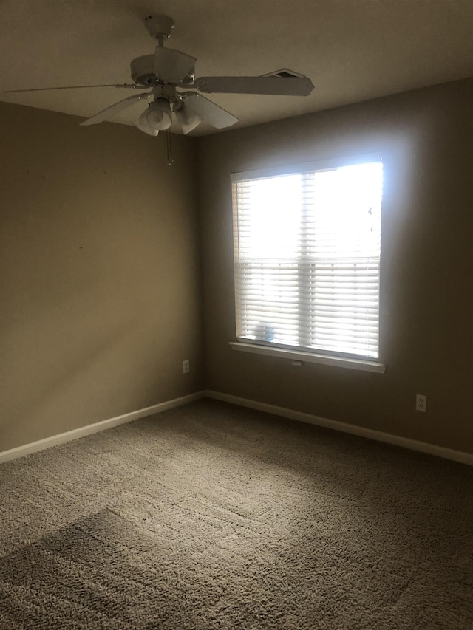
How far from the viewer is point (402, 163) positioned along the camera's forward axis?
3.24 meters

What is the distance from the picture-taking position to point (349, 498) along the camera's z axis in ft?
9.13

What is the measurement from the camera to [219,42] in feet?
7.66

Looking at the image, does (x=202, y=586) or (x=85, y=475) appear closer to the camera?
(x=202, y=586)

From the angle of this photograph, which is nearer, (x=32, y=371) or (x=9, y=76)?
(x=9, y=76)

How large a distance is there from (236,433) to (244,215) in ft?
6.06

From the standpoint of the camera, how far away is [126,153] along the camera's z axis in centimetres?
394

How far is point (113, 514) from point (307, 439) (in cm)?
153

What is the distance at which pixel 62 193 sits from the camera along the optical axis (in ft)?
11.8

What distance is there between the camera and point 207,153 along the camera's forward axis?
14.5 feet

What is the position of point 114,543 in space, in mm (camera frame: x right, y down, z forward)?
(-607, 1136, 2414)

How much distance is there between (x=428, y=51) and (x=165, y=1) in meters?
1.38

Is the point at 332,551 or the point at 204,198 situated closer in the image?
the point at 332,551

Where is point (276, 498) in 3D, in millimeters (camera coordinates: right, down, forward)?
(233, 1061, 2818)

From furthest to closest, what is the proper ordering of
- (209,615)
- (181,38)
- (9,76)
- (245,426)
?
(245,426)
(9,76)
(181,38)
(209,615)

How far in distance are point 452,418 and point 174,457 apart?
189 cm

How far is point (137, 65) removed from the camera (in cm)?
215

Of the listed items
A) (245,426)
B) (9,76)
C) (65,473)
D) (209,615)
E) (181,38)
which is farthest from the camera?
(245,426)

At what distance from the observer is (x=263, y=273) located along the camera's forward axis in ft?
13.6

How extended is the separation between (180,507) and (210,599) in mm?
765

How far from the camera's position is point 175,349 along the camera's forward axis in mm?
4477

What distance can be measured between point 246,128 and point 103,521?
3.16 metres

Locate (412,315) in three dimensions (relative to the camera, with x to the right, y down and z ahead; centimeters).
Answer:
(120, 0, 331)
